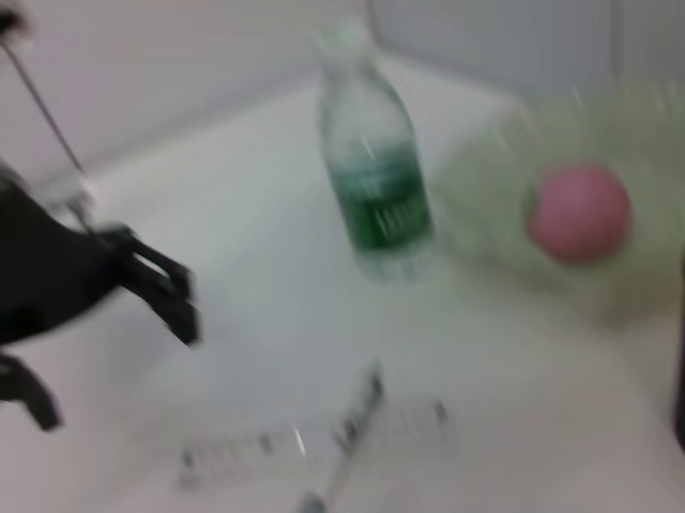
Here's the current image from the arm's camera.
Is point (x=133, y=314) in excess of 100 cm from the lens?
No.
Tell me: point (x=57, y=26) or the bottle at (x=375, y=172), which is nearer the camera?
The bottle at (x=375, y=172).
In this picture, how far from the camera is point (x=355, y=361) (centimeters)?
40.5 cm.
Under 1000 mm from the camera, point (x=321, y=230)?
Yes.
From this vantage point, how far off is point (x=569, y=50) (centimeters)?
55.3 cm.
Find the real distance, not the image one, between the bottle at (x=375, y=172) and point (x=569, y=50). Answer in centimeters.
26.1 cm.
